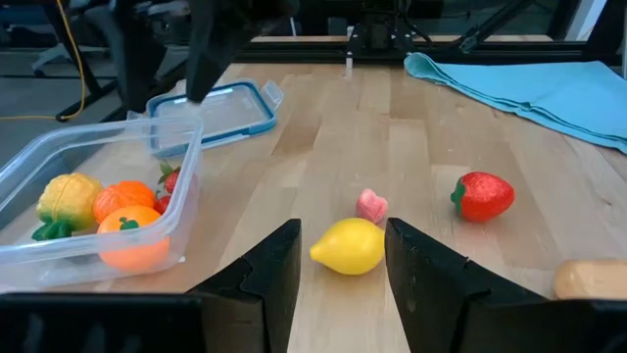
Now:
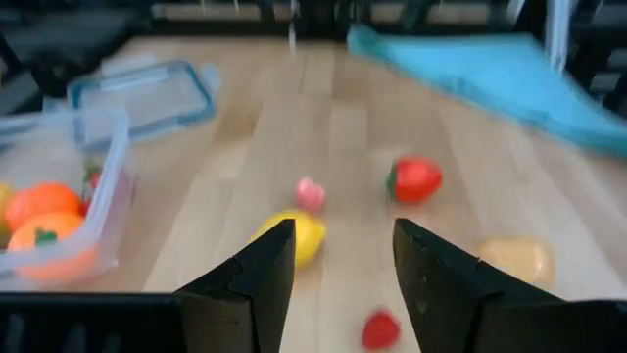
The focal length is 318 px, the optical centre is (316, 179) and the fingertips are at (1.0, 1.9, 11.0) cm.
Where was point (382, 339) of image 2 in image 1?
out of view
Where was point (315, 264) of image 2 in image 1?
[377, 276]
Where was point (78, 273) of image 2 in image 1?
[151, 264]
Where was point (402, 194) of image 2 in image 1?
[468, 210]
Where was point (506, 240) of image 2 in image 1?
[600, 264]
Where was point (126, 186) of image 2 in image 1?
[196, 188]
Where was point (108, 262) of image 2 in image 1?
[176, 257]
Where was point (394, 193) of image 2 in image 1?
[460, 209]
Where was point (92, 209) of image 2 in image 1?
[171, 203]
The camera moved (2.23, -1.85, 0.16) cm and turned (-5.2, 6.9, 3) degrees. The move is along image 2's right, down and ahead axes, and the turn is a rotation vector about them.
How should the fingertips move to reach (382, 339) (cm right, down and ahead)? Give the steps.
Same point in image 1: out of view, so can't triangulate
Depth ≈ 20.8 cm
Right of the camera = (x - centre x) · depth / focal length = (382 - 316) · 20.8 / 318 = 4.3 cm
Down from the camera = (y - centre y) · depth / focal length = (339 - 179) · 20.8 / 318 = 10.5 cm
Offset = (right, down, depth) - fingertips = (4.3, 10.5, 20.8) - (1.0, 1.9, 11.0) = (3.3, 8.6, 9.8) cm
Between the fingers? no
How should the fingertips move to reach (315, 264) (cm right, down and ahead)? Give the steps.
Same point in image 1: (377, 276)
Lens distortion: small
Corrected for the turn = (377, 276) rotated by (5.2, -6.9, -3) degrees = (341, 242)
Shift in x = 341 - 315 = 26 px
Pixels from centre = 341 - 316 = 25 px
Depth = (focal length · move right - pixels from centre · move ahead) / shift = (318 · 2.23 - 25 · 0.16) / 26 = (709.14 - 4) / 26 = 705.14 / 26 = 27.1 cm
Right of the camera = (x - centre x) · depth / focal length = (315 - 316) · 27.1 / 318 = -0.1 cm
Down from the camera = (y - centre y) · depth / focal length = (264 - 179) · 27.1 / 318 = 7.2 cm
Offset = (right, down, depth) - fingertips = (-0.1, 7.2, 27.1) - (1.0, 1.9, 11.0) = (-1.1, 5.3, 16.1) cm
Between the fingers? no
